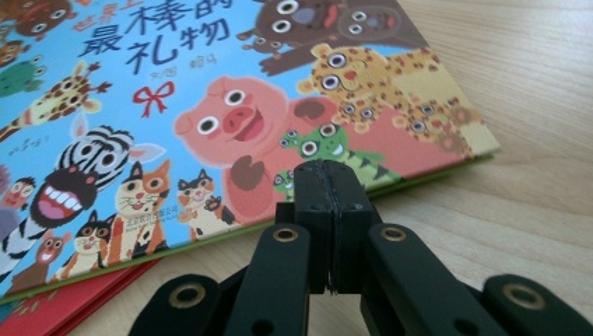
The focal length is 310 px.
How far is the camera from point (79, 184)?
136 mm

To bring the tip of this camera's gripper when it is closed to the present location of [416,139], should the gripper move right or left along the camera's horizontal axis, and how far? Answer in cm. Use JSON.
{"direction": "right", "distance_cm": 3.5}

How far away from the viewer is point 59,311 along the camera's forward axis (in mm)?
119

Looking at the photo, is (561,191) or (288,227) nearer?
(288,227)

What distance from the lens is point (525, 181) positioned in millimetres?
116

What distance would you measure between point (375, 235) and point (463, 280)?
0.060 meters

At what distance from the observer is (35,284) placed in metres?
0.117

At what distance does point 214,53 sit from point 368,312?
0.142 meters

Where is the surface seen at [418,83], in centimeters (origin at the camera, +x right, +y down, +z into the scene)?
(5.0, -3.4, 12.3)

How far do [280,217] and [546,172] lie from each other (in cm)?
10.7

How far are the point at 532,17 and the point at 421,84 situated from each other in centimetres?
8.6

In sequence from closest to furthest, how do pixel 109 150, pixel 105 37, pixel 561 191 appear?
pixel 561 191 < pixel 109 150 < pixel 105 37

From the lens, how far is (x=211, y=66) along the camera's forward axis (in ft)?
0.508

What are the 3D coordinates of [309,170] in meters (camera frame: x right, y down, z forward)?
(0.004, 0.001, 0.092)

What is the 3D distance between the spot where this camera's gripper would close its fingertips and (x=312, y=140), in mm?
20

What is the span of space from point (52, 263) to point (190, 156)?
0.224ft

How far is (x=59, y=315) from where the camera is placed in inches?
4.64

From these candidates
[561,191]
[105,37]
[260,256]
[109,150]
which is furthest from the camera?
[105,37]

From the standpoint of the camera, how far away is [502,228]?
0.110 m

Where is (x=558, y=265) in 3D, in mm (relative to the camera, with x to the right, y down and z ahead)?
(88, 33, 102)

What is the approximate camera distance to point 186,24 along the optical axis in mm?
177

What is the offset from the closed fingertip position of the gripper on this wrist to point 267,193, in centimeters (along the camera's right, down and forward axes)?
(-1.9, 0.3, 0.2)

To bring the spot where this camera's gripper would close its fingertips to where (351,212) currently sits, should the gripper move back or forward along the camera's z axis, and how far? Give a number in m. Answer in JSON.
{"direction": "back", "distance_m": 0.041}

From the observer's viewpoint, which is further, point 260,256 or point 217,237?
point 217,237

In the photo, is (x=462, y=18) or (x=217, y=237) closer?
(x=217, y=237)

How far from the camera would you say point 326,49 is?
0.471 ft

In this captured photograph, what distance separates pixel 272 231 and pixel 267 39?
118 mm
